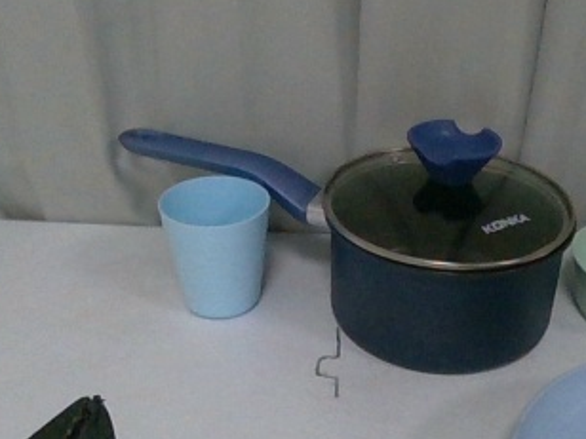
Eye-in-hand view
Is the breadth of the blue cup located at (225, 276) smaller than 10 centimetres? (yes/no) yes
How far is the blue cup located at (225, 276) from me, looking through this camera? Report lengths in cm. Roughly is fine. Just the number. 53
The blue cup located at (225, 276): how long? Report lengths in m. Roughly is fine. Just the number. 0.10
